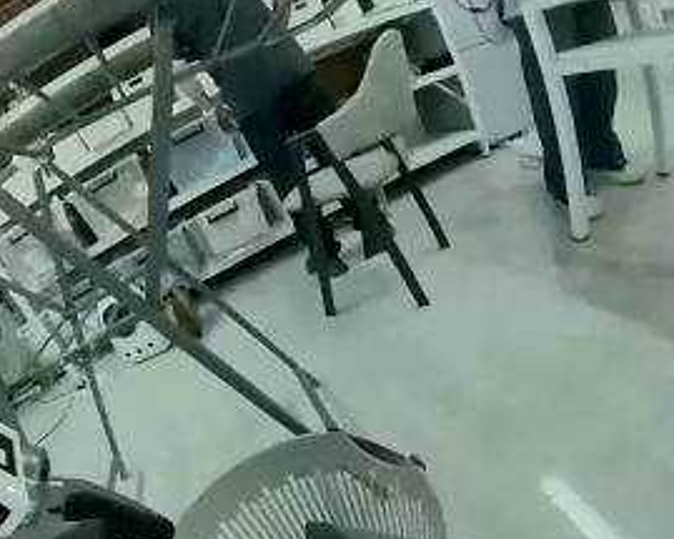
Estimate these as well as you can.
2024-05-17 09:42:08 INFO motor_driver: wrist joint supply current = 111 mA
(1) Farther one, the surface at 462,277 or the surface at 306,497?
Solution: The surface at 462,277 is deeper.
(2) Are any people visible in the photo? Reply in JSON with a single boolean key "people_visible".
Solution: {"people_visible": true}
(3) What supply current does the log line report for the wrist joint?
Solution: The log reports a wrist joint supply current of 111 mA.
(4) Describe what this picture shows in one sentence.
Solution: A tilted view of a room with a pale floor shows a basket with slots in the foreground, a metal frame on the left, chairs, shelves holding bins, and two people who are only partly in view.
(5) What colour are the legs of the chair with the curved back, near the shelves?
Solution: Black or very dark
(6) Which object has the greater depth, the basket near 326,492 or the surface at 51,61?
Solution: The surface at 51,61 is further.
